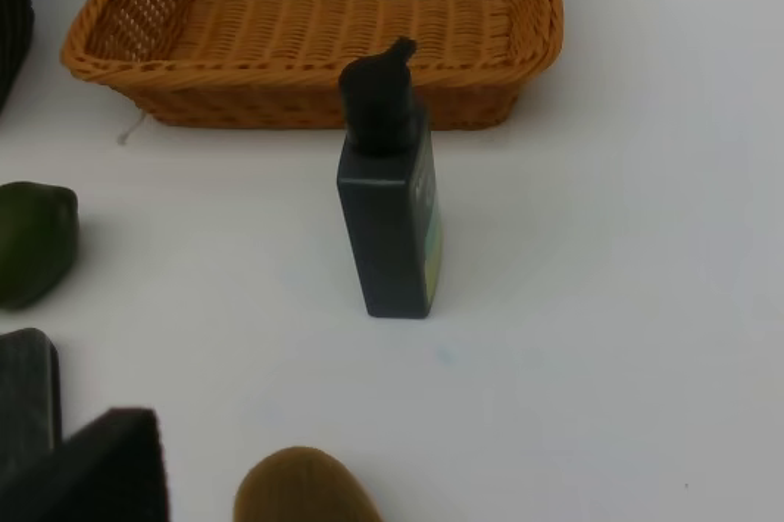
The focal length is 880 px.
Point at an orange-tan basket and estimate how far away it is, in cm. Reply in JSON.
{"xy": [318, 13], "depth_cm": 66.6}
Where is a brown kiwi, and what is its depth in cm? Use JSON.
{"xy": [312, 508], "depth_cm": 35.7}
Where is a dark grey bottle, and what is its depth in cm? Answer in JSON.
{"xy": [390, 202], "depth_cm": 38.7}
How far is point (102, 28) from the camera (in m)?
0.556
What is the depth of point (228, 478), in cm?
40.8
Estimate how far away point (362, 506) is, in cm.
36.2
